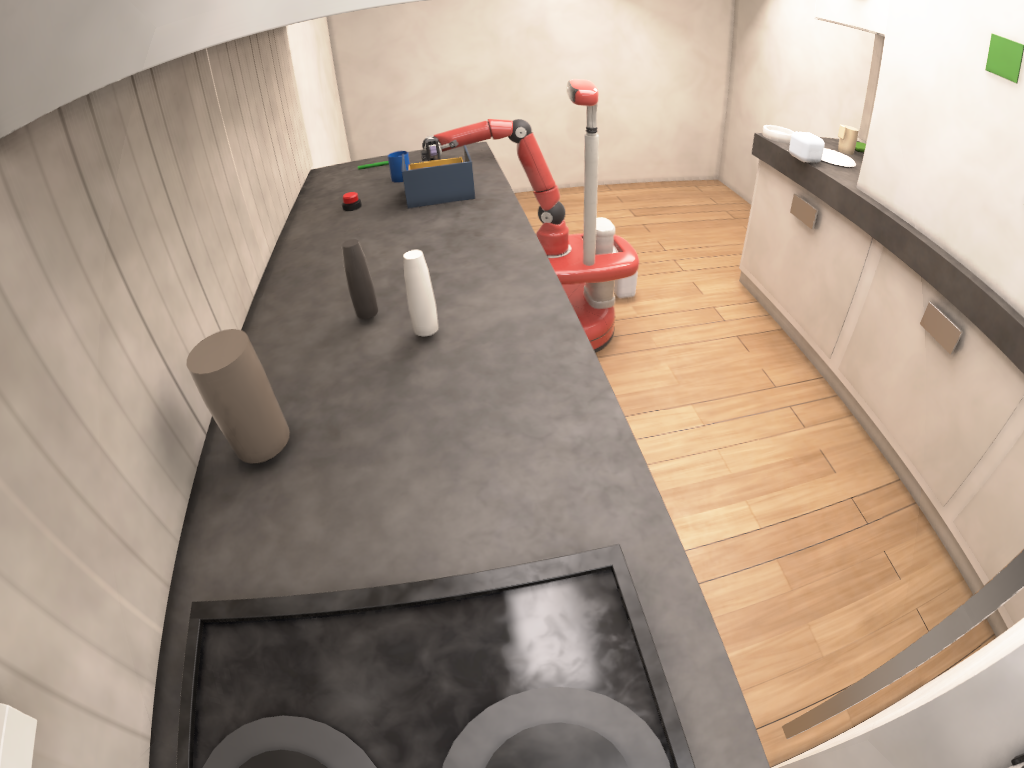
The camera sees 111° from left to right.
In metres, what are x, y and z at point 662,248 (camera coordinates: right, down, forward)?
(0.951, -0.856, 3.166)

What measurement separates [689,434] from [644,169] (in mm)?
2770

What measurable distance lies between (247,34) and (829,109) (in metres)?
3.393

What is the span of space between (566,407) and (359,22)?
10.874 ft

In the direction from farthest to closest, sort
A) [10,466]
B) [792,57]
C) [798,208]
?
[792,57] → [798,208] → [10,466]

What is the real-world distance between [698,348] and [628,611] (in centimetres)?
203.2

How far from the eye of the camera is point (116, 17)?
30.4 centimetres

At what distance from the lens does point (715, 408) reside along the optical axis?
212.2cm

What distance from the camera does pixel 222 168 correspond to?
3.454 ft

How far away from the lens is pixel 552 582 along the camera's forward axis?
0.634 metres

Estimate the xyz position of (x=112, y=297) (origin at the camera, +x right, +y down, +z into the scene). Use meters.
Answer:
(-0.581, -0.126, 0.607)

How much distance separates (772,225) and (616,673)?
2475mm

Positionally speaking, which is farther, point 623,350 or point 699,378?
point 623,350

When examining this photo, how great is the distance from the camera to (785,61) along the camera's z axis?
109.42 inches

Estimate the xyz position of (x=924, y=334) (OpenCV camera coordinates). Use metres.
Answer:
(1.514, -0.182, 1.517)

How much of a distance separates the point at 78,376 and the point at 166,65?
665 mm

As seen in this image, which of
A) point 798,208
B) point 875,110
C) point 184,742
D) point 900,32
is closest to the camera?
point 184,742

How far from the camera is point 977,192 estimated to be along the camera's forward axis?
1.152m

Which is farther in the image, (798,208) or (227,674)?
(798,208)

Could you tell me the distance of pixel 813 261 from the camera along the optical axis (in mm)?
2115

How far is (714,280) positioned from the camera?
287.0 centimetres

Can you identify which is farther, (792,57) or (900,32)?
(792,57)

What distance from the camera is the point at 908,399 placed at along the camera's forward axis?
1.645m
